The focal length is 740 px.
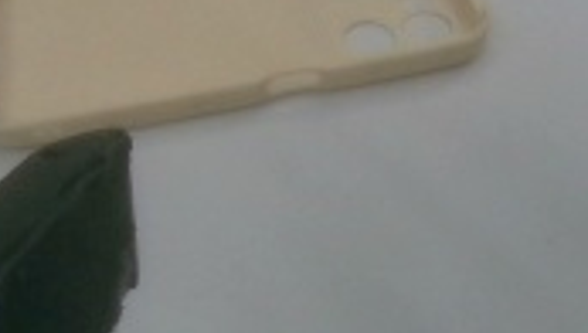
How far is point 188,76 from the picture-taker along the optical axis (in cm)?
24.4

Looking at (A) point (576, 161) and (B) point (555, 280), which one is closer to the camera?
(B) point (555, 280)

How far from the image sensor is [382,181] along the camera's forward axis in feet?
0.718

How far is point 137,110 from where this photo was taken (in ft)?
0.761

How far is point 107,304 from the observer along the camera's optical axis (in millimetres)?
91

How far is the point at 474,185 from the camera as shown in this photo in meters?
0.217

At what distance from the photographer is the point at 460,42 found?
23.9cm

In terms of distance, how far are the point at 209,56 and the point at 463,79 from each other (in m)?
0.085

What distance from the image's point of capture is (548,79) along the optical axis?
0.237 meters

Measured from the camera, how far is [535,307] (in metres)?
0.194

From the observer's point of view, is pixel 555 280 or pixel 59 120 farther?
pixel 59 120

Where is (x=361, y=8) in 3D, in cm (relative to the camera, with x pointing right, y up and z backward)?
(2.4, 5.6, -25.9)

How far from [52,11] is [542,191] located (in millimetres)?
178

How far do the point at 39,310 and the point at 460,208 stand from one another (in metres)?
0.156

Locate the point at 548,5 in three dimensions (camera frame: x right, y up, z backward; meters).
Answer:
(0.092, 0.058, -0.257)

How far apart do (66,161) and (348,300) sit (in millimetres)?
122

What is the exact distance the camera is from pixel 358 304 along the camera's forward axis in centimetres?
19.8

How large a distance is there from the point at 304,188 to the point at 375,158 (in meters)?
0.024

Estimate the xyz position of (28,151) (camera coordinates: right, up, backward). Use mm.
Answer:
(-81, 5, -233)

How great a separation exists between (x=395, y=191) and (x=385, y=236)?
0.015 m
